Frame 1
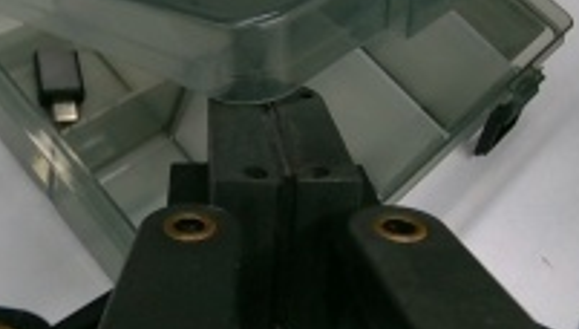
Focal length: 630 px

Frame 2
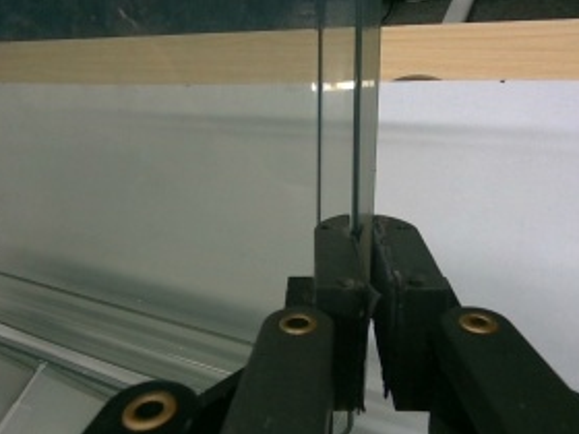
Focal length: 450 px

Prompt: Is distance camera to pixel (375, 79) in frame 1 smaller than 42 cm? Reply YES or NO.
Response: YES

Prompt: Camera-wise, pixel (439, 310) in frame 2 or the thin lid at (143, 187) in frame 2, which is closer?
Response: pixel (439, 310) in frame 2

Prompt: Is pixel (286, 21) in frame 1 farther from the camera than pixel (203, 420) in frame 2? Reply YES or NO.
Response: YES

